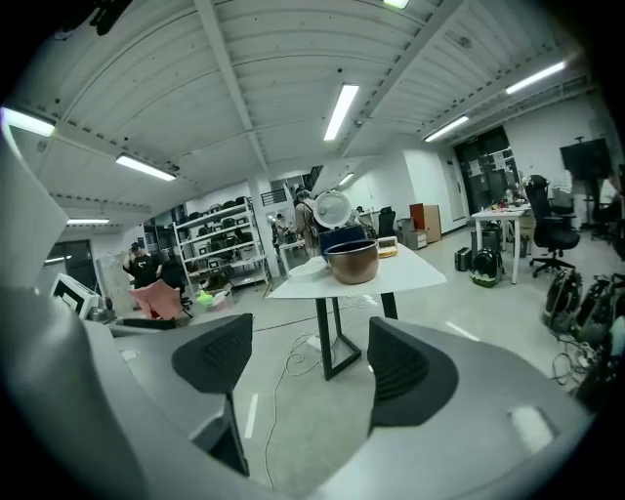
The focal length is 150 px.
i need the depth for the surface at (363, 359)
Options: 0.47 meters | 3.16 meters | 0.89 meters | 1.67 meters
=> 0.89 meters
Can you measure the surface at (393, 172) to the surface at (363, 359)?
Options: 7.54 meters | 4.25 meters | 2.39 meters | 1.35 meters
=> 4.25 meters
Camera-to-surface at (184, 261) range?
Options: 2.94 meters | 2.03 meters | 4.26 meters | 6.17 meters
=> 2.94 meters
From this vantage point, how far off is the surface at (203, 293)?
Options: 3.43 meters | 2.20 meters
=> 2.20 meters
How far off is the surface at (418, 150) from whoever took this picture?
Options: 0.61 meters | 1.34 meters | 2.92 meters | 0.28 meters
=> 2.92 meters
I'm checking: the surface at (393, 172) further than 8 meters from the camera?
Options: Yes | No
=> No
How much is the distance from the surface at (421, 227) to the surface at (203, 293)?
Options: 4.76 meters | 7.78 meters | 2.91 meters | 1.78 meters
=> 4.76 meters
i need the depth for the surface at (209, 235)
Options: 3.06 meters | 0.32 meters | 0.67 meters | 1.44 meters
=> 3.06 meters
